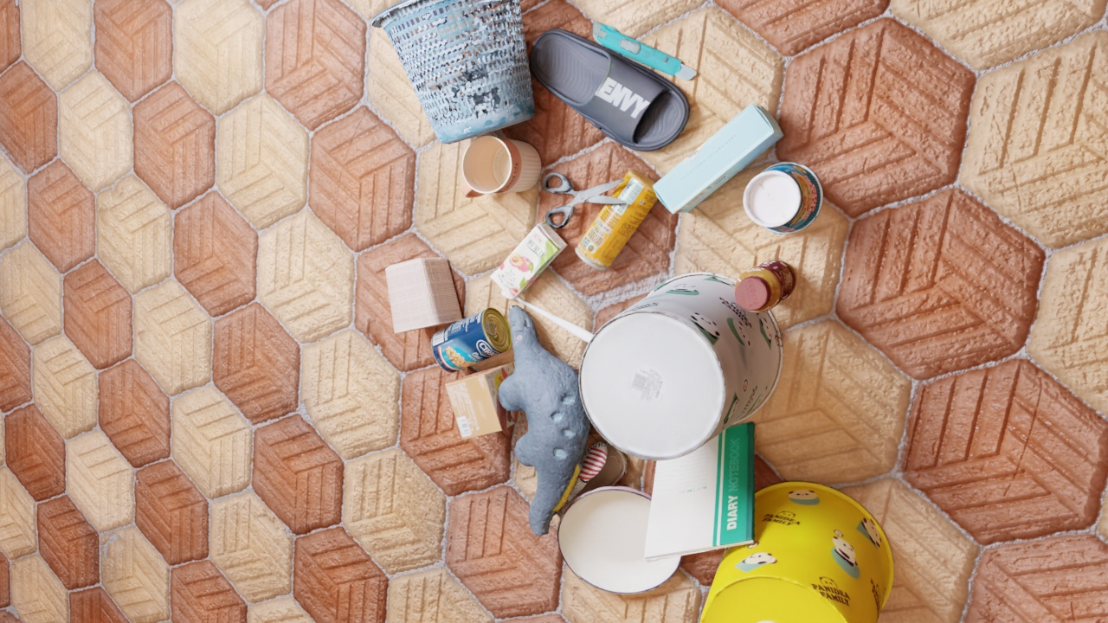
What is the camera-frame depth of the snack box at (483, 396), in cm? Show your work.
Edge pixels: (446, 389), (514, 368)
Actual size across the line of sight: about 11.3 cm
Apparent size = sqrt((514 - 446)^2 + (389 - 368)^2) = 71 px
Focal length: about 790 px
Depth = focal length * actual size / apparent size = 790 * 11.3 / 71 = 125.7 cm
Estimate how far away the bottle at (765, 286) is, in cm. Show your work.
Edge pixels: (735, 286), (795, 286)
Actual size across the line of sight: about 7.6 cm
Apparent size = 795 - 735 = 60 px
Depth = focal length * actual size / apparent size = 790 * 7.6 / 60 = 100.1 cm
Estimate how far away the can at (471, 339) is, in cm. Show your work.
Edge pixels: (434, 356), (508, 324)
Actual size across the line of sight: about 13.1 cm
Apparent size = sqrt((508 - 434)^2 + (356 - 324)^2) = 81 px
Depth = focal length * actual size / apparent size = 790 * 13.1 / 81 = 127.8 cm
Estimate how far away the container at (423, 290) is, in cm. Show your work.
Edge pixels: (415, 258), (428, 327)
Actual size across the line of sight: about 11.5 cm
Apparent size = sqrt((428 - 415)^2 + (327 - 258)^2) = 70 px
Depth = focal length * actual size / apparent size = 790 * 11.5 / 70 = 129.8 cm
